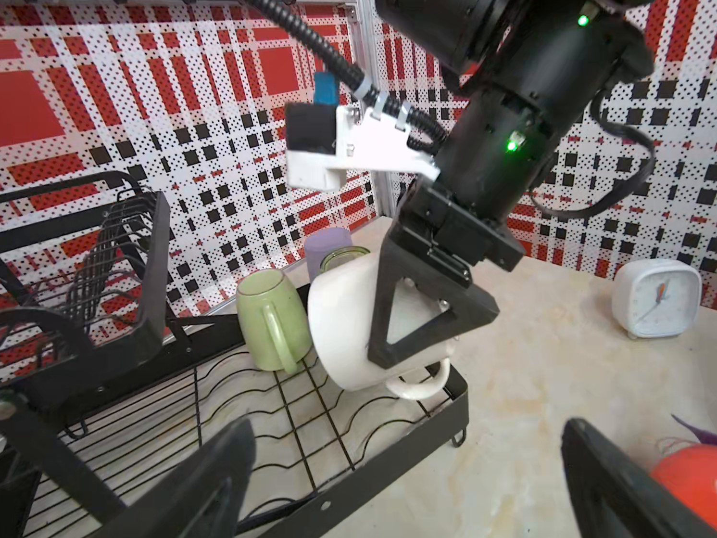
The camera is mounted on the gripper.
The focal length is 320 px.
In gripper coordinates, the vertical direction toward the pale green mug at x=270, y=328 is down.
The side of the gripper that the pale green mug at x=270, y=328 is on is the left.
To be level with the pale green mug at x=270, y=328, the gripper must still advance 23.6 cm.
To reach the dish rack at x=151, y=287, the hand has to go left.
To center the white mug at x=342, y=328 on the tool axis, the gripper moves 3.8 cm to the left and 4.2 cm down.
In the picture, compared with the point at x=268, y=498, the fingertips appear higher.
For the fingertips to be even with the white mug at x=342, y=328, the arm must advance 9.8 cm.
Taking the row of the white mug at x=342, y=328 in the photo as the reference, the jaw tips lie below it.
